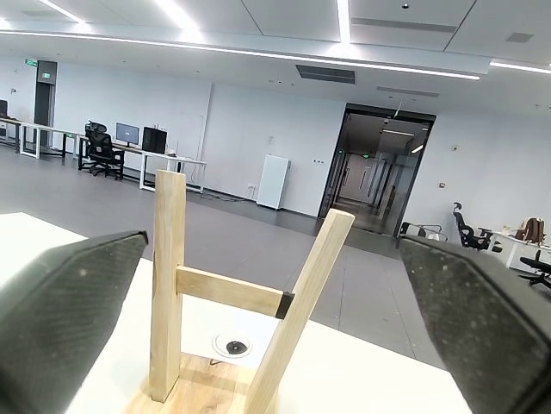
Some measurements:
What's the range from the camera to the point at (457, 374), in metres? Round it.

Approx. 0.07 m.

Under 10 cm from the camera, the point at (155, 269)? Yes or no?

No.

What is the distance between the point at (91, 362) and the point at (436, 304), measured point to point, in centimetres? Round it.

Approx. 9 cm.

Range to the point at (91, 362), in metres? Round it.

Approx. 0.07 m.

